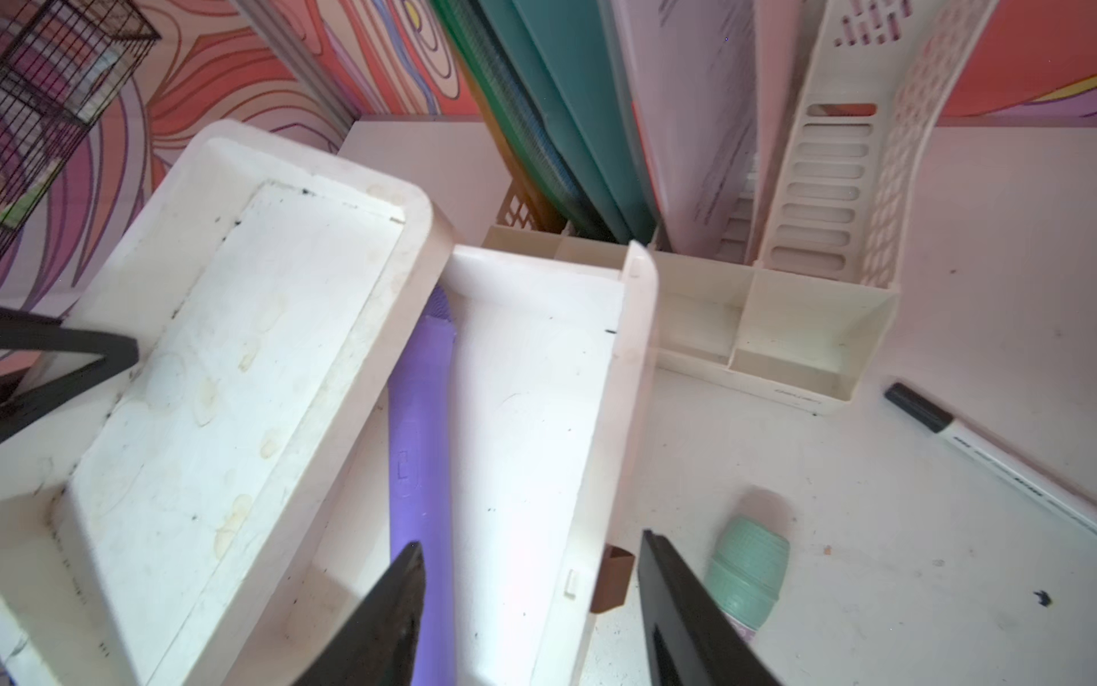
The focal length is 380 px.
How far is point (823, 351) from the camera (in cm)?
33.1
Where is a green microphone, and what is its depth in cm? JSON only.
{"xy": [747, 570], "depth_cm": 27.0}
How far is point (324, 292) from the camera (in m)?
0.214
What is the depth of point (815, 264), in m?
0.360
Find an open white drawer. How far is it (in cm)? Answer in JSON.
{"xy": [629, 367], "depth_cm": 16.1}
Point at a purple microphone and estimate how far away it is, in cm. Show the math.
Pixel: (418, 427)
Edges: (388, 485), (449, 485)
Size in pixels = 449 - 388 = 61 px
Physical size ~ 3.3 cm
Distance from the camera = focal length * physical size / size in pixels = 380 * 3.3 / 61 = 20.6 cm
